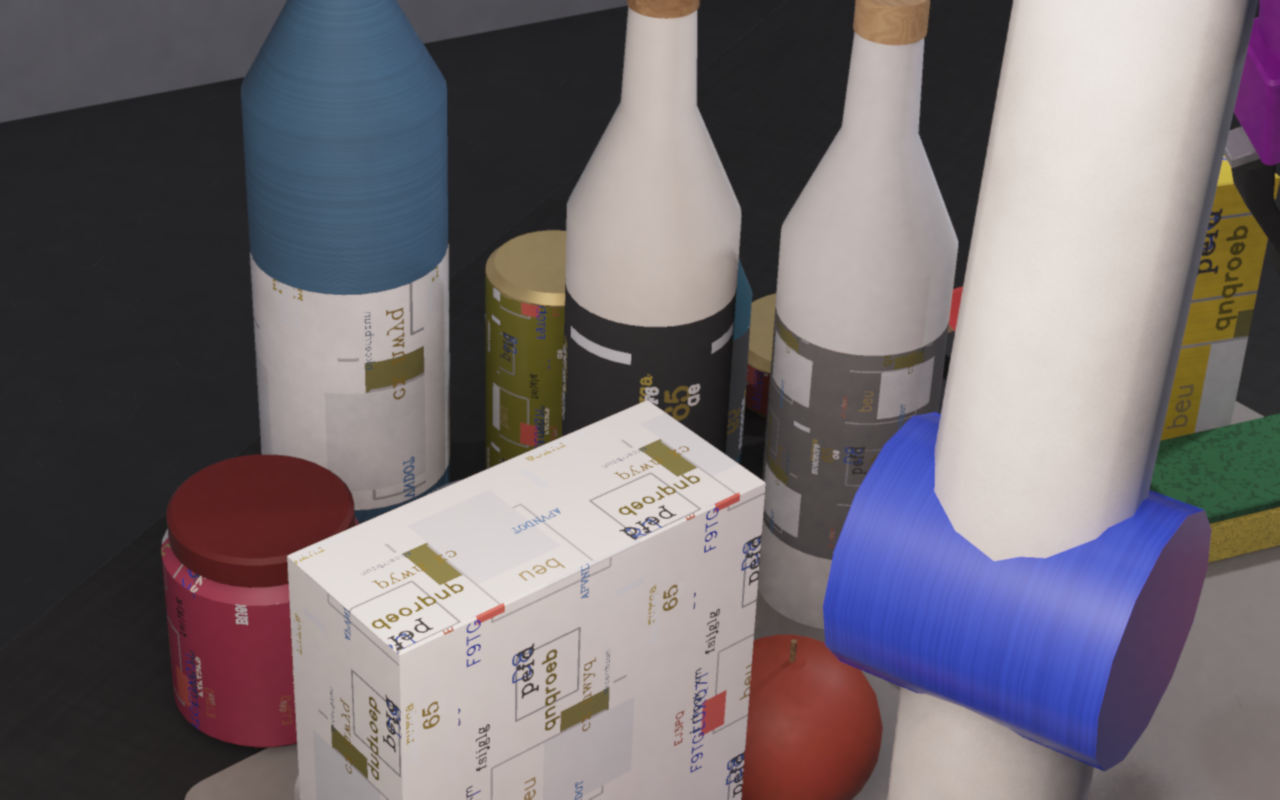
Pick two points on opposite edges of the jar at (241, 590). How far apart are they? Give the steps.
Real span ≈ 12.1 cm
Edge pixels: (201, 730), (280, 455)
Apparent span = √((280 − 201)² + (730 − 455)²) = 286 px
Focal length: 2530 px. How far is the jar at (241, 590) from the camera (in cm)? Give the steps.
Depth = focal length × real span / apparent span = 2530 × 12.1 / 286 = 107.0 cm
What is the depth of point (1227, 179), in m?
1.176
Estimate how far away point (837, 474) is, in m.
1.109
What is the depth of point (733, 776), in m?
0.964
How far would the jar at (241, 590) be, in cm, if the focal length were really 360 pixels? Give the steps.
Depth = focal length × real span / apparent span = 360 × 12.1 / 286 = 15.2 cm
